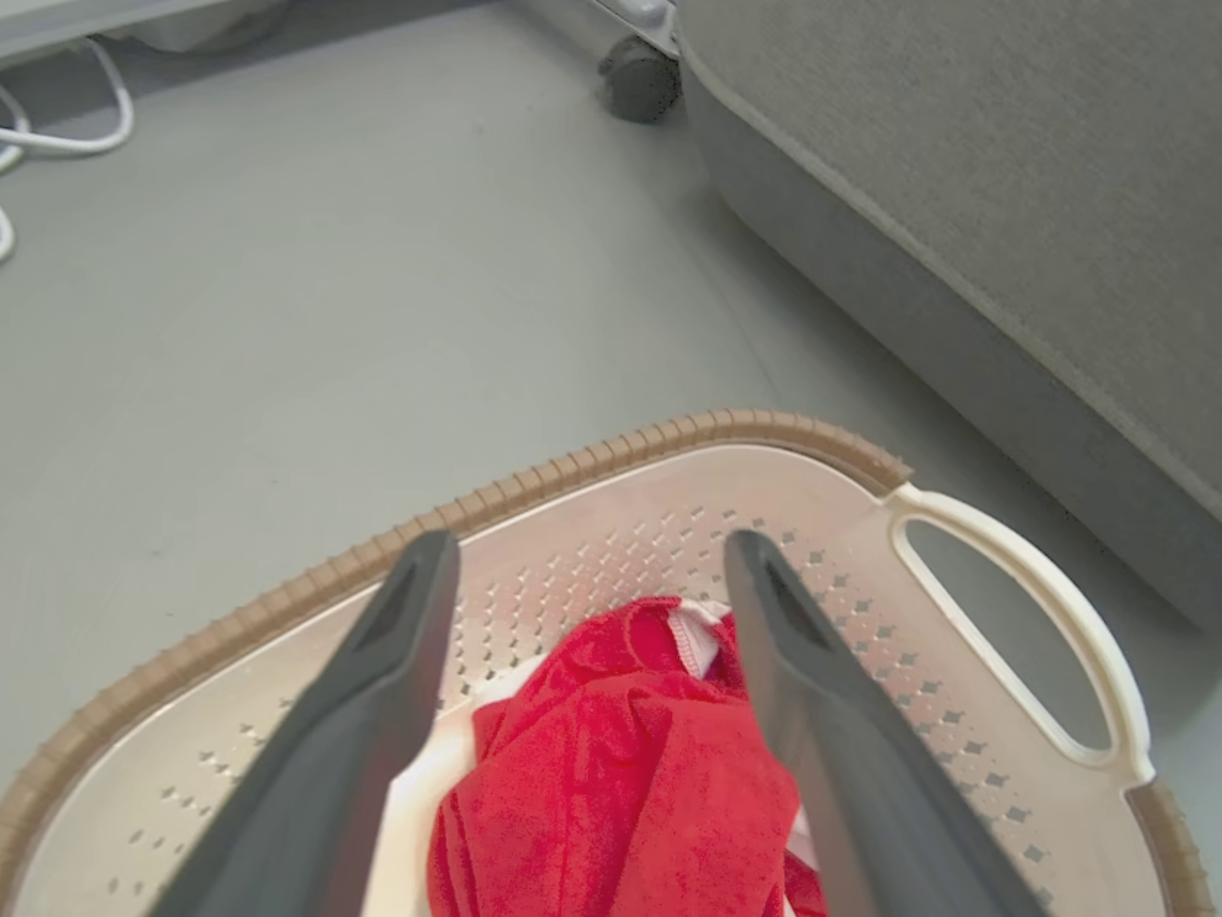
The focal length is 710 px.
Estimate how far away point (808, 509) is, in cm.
25.9
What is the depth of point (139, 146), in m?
0.472
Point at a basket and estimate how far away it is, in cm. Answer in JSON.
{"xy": [594, 534], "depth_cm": 26.2}
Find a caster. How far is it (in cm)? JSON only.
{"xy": [639, 70], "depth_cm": 53.8}
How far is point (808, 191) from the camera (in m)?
0.383
